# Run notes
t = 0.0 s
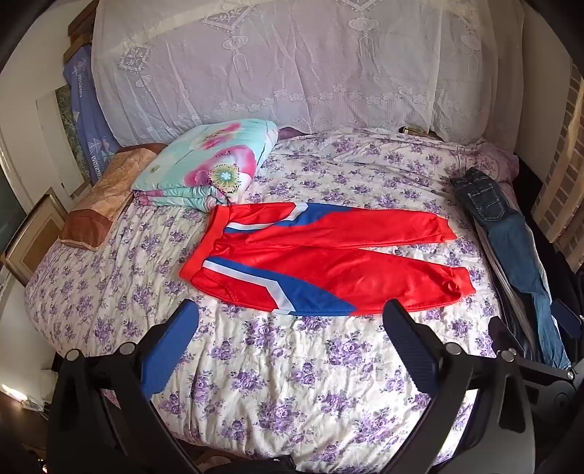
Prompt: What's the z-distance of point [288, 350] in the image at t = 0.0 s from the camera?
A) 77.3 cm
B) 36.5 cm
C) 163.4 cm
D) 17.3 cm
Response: B

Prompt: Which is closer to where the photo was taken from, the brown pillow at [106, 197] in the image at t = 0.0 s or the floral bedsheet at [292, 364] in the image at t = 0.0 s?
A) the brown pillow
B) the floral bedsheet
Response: B

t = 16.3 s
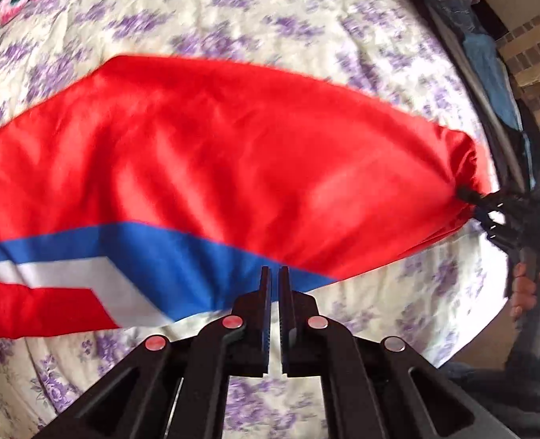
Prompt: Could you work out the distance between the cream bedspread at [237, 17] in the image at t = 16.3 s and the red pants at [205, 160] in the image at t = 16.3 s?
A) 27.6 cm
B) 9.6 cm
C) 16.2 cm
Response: C

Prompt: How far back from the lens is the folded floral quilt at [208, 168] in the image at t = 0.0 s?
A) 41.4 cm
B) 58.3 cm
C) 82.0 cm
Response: B

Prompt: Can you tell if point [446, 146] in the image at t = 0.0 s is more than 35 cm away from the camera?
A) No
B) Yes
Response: B

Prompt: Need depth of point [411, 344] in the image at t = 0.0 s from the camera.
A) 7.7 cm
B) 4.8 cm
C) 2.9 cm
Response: A

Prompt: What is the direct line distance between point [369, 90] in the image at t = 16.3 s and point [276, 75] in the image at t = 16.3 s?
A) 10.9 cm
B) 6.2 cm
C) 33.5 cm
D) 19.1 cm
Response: A

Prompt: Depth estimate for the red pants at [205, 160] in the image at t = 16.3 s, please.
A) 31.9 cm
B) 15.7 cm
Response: B

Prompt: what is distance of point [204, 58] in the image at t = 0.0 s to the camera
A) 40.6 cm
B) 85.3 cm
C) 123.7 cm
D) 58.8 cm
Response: D

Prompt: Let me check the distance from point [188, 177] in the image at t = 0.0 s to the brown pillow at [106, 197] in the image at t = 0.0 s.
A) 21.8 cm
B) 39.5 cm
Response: B

